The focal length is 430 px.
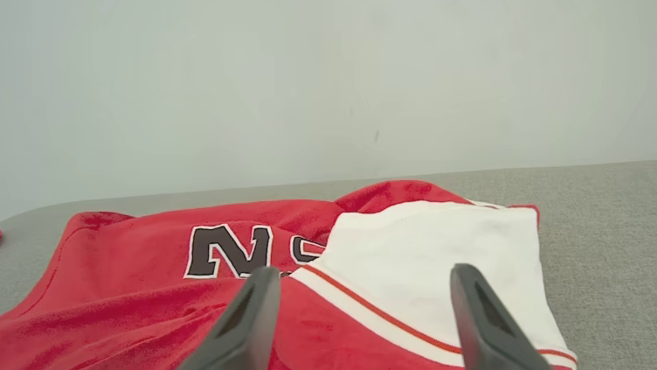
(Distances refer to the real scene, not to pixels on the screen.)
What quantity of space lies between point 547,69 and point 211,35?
1.536 feet

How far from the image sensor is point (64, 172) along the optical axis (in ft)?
2.815

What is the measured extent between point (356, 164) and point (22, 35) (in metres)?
0.569

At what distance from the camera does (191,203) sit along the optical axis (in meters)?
0.519

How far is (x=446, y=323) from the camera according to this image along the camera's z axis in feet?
0.675

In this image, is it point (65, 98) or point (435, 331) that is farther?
point (65, 98)

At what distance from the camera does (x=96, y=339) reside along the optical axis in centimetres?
27.3

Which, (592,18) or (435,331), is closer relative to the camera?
(435,331)

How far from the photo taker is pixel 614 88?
0.544 meters

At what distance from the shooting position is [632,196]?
336 mm

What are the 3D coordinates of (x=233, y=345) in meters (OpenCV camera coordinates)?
(-0.018, 0.031, 0.080)

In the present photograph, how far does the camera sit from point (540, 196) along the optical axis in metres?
0.362

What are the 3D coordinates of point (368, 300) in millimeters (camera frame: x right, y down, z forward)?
(22, 64, 231)

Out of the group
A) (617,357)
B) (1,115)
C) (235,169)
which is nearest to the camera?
(617,357)

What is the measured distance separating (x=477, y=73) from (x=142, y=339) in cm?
52.0

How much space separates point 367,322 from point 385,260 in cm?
4.1

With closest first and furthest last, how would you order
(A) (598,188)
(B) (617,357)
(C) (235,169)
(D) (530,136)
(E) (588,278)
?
(B) (617,357), (E) (588,278), (A) (598,188), (D) (530,136), (C) (235,169)

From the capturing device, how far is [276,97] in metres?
0.685

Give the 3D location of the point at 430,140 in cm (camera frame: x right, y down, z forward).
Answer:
(15.2, -6.6, 64.0)

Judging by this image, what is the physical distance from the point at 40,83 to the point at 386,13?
1.931 ft

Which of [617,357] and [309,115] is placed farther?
[309,115]

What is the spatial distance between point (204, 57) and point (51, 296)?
1.459 feet

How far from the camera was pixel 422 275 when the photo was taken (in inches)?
9.07
